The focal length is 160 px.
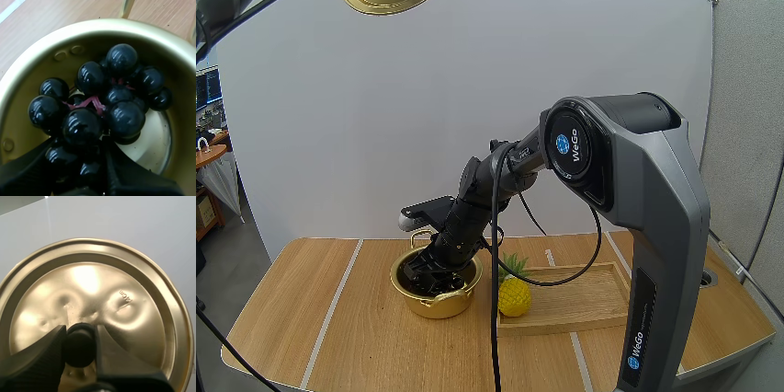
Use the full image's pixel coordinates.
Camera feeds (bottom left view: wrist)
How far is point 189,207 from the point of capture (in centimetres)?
28.9

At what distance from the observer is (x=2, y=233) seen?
327mm

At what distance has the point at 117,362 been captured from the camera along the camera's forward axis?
0.219 feet

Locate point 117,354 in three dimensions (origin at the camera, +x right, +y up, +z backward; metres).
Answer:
(0.010, -0.030, -0.078)

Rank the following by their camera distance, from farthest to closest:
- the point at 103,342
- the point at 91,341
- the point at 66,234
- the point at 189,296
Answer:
the point at 66,234 → the point at 189,296 → the point at 91,341 → the point at 103,342

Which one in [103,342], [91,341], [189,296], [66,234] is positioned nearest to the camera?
[103,342]

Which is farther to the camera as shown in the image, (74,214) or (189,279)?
(74,214)

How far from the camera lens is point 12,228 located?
32.6 centimetres

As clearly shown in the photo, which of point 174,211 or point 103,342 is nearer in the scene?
point 103,342

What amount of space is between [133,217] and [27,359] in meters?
0.30

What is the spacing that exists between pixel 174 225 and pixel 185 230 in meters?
0.02

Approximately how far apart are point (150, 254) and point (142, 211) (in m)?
0.09

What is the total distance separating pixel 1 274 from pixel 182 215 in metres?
0.36

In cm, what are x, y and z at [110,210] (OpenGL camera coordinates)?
(2.5, 16.2, -30.6)

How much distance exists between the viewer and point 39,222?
321 millimetres

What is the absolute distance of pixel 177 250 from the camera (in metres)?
0.28

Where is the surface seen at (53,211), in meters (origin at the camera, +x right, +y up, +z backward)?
(-0.090, 0.169, -0.321)

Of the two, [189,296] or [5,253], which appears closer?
[189,296]

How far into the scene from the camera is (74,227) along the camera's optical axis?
12.17 inches

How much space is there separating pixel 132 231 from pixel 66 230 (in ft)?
0.41

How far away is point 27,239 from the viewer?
0.32 m

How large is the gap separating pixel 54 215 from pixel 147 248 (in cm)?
19.7

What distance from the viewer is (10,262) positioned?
31.3 centimetres
